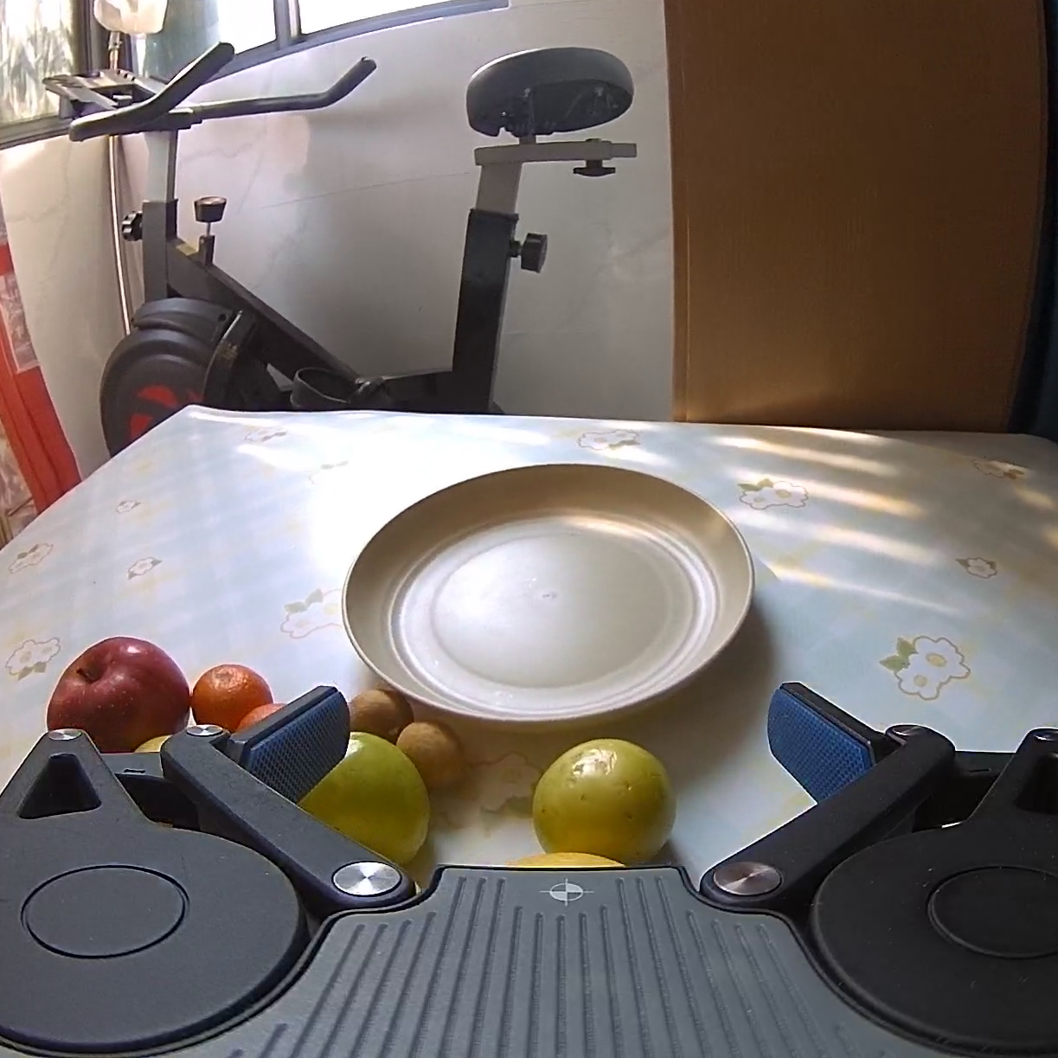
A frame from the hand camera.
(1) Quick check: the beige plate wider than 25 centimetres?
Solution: no
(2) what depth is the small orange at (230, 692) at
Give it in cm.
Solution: approximately 24.7 centimetres
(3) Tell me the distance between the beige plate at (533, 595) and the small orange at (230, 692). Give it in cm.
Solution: approximately 15.5 centimetres
